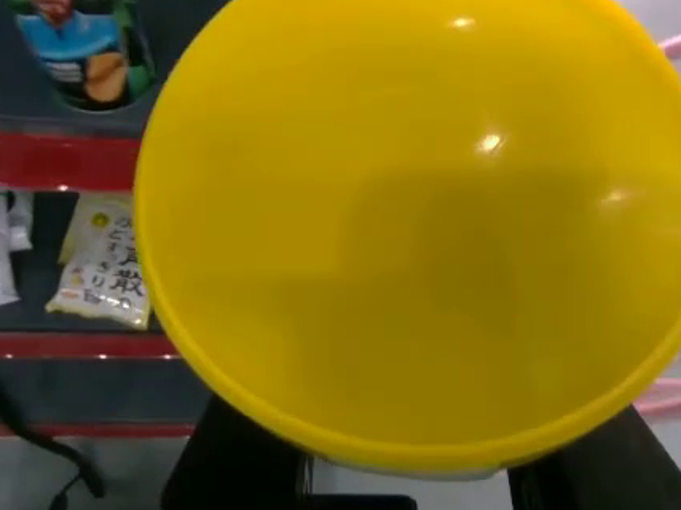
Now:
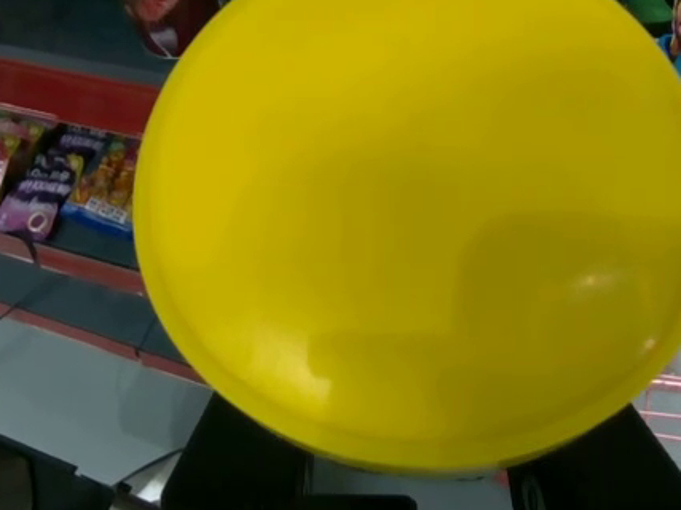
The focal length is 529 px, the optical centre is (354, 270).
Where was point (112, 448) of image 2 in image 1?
out of view
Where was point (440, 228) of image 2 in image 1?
out of view
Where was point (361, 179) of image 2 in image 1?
out of view
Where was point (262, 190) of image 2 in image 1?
out of view
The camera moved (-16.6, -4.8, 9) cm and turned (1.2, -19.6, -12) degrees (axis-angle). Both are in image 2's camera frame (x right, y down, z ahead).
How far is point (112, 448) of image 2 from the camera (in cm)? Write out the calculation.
Match in image 1: out of view, so can't triangulate
Depth by eye ≈ 119.3 cm
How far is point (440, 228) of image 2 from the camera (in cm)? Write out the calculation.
Match in image 1: out of view, so can't triangulate
Depth by eye ≈ 6.8 cm
